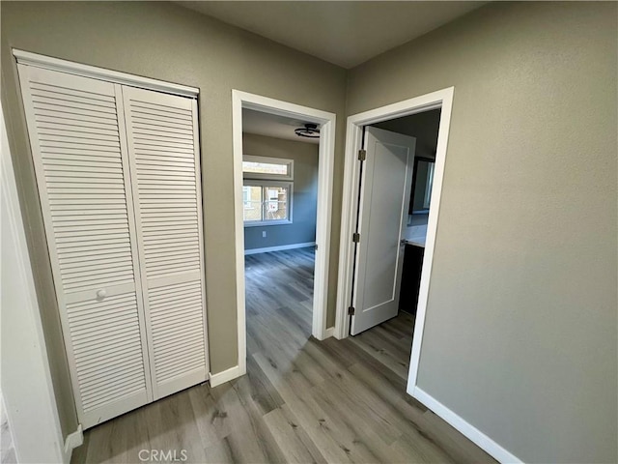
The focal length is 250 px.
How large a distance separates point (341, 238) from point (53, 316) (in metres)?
1.91

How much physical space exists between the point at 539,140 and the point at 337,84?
1419 millimetres

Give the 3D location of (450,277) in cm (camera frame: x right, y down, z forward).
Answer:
(87, 28, 155)

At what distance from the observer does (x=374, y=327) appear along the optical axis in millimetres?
2674

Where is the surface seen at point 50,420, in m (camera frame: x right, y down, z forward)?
(-1.19, 0.86, 1.15)

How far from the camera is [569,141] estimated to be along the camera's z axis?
1084 millimetres

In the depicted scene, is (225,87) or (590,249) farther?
(225,87)

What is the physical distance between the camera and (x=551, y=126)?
1126 millimetres

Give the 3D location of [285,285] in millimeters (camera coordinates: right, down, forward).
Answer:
(-355, 803, 3770)

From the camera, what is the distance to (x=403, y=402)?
1.77 meters

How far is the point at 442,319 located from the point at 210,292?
154 cm

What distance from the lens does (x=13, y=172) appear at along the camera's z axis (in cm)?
103

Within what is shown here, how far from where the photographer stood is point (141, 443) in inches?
56.5

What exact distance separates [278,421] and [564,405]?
1.51 meters

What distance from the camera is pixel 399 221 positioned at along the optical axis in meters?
2.58

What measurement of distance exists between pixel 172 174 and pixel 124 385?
132cm

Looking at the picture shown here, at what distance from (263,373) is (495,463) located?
60.5 inches

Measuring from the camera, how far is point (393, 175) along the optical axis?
238cm

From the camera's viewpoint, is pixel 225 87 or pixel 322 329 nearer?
pixel 225 87

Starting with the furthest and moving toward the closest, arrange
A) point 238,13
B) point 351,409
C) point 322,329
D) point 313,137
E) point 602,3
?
point 313,137
point 322,329
point 351,409
point 238,13
point 602,3

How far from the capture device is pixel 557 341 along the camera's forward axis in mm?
1177

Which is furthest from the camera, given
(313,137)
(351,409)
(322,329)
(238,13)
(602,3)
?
(313,137)

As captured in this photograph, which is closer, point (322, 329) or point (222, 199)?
point (222, 199)
